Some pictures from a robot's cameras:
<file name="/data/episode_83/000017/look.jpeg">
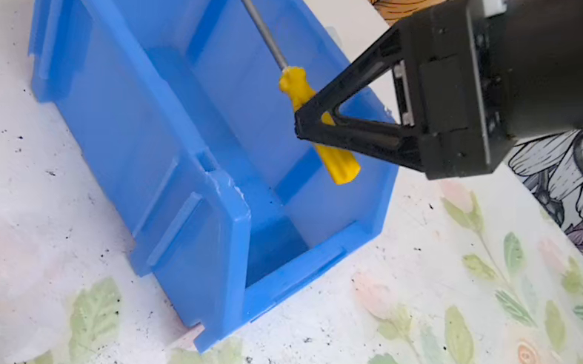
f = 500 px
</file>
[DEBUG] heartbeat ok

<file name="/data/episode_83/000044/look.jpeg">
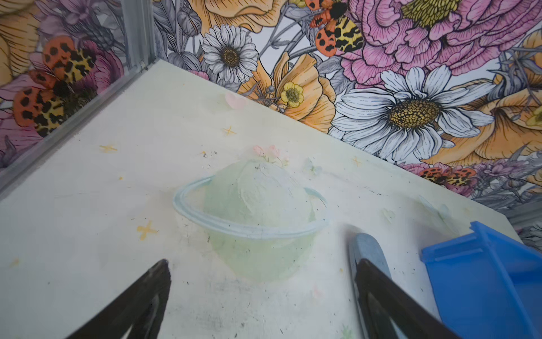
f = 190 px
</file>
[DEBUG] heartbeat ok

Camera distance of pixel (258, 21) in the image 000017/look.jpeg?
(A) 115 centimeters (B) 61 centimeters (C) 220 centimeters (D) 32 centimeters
D

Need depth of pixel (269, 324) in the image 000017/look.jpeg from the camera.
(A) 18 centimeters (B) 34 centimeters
B

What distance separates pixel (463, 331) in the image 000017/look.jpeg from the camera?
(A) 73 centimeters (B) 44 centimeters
B

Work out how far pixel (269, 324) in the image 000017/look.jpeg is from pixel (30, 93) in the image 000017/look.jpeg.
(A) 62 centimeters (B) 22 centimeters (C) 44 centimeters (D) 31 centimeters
B

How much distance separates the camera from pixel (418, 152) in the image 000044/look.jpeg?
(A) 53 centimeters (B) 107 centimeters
A

